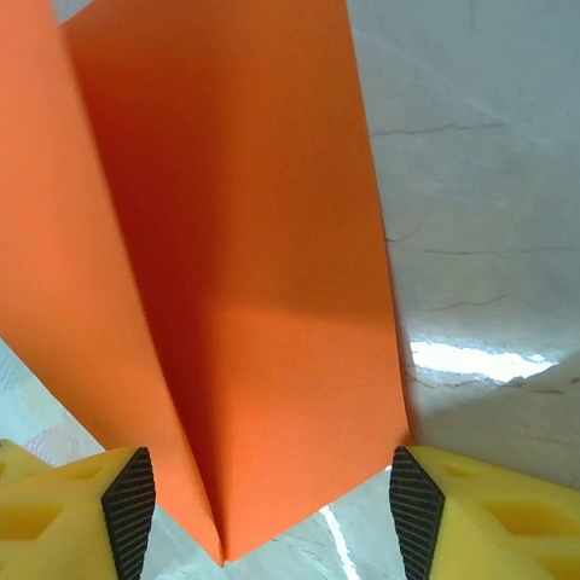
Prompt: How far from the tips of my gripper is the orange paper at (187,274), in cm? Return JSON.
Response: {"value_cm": 5.2}

